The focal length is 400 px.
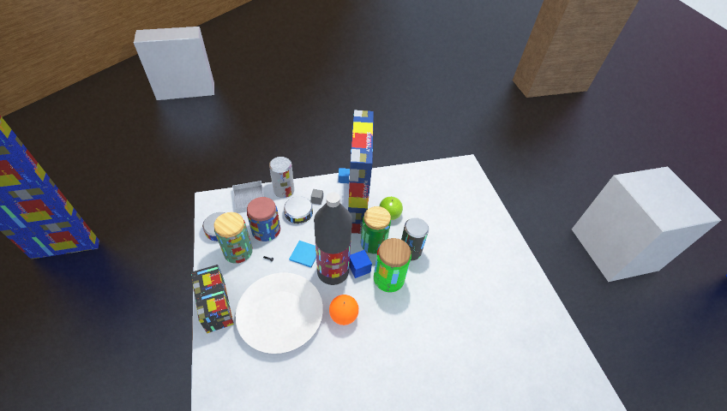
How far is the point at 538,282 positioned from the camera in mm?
1120

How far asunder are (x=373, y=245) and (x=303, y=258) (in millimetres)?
196

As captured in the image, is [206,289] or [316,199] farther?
[316,199]

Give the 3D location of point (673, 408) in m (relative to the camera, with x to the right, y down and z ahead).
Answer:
(1.292, 0.849, 1.673)

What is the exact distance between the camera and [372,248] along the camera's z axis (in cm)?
112.0

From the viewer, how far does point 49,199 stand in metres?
1.690

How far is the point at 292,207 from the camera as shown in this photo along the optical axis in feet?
3.911

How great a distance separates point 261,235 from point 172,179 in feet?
4.787

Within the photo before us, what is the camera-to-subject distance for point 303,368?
93.5 cm

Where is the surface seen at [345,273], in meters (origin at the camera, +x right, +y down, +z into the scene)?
(-0.049, 0.180, 1.059)

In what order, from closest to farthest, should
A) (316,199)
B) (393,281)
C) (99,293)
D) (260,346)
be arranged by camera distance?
(260,346)
(393,281)
(316,199)
(99,293)

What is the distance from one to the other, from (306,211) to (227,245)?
0.837 feet

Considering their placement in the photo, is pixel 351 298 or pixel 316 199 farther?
pixel 316 199

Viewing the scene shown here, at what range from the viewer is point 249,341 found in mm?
948

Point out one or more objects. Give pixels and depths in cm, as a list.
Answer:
- box (360,167): 97.5 cm
- cube (360,264): 106.7 cm
- jar (233,237): 101.1 cm
- plate (279,312): 101.4 cm

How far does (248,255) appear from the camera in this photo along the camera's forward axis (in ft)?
3.603

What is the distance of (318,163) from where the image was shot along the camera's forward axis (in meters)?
2.462

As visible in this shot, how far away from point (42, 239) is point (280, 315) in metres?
1.531
